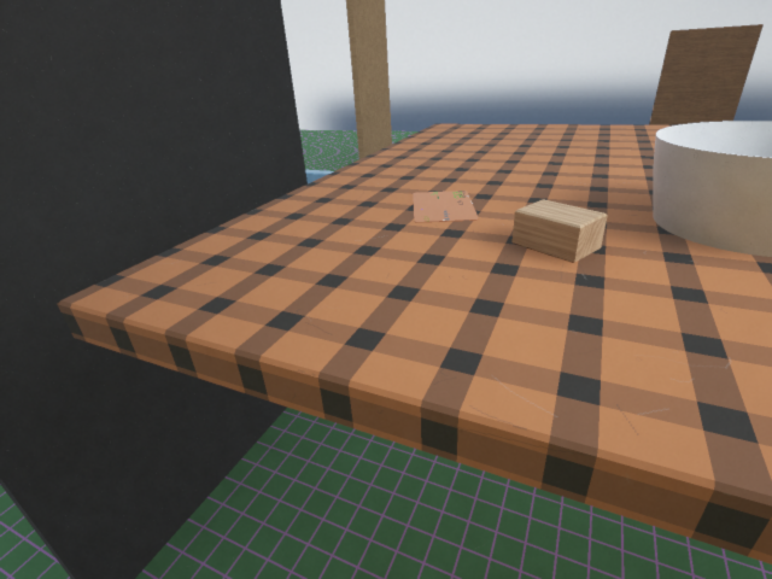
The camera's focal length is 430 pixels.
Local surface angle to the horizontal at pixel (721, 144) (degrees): 81
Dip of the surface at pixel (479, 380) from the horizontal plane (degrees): 0
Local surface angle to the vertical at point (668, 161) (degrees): 8
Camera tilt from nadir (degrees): 61
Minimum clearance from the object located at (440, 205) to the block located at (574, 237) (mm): 51
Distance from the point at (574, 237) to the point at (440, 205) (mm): 149
